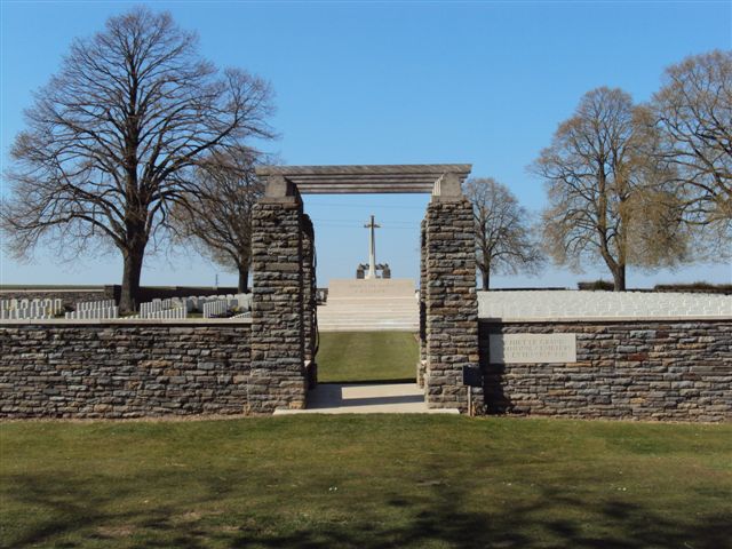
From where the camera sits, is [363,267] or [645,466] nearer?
[645,466]

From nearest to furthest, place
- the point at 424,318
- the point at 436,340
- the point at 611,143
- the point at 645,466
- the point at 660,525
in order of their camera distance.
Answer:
the point at 660,525
the point at 645,466
the point at 436,340
the point at 424,318
the point at 611,143

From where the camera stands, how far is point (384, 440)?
8.69 metres

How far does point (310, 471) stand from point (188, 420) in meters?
3.84

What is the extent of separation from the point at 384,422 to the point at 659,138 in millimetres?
27328

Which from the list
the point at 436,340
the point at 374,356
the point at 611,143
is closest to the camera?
the point at 436,340

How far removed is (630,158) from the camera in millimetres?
34812

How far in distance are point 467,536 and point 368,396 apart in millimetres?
7001

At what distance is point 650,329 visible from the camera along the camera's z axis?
1052 centimetres

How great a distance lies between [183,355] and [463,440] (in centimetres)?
459

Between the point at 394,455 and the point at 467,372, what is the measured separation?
8.28 feet

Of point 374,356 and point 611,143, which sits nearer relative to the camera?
point 374,356

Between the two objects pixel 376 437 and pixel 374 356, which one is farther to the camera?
pixel 374 356

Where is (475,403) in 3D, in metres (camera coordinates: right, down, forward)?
(1.66, 1.95, 10.36)

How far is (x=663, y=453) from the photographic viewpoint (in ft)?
27.3

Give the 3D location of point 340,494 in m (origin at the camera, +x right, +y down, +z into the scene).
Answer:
(-0.23, 1.95, 6.05)

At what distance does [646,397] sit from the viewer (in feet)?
34.5

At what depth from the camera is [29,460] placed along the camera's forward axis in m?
8.05

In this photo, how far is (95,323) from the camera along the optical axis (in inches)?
420

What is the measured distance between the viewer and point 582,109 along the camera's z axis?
1576 inches

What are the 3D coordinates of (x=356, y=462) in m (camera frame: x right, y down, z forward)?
(-0.11, 2.10, 7.61)

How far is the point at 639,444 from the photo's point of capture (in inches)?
348

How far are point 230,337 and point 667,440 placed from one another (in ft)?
21.1
